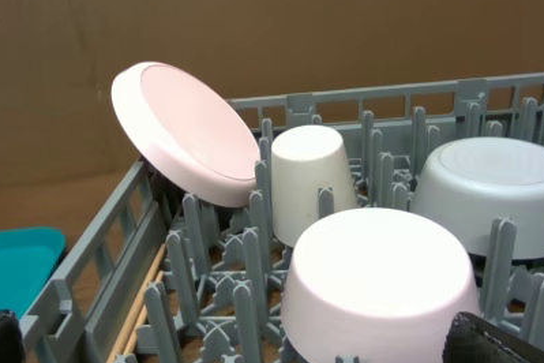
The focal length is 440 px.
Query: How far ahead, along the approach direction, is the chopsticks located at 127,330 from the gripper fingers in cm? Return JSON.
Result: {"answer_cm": 16.5}
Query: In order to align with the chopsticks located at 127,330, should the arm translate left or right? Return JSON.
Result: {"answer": "left"}
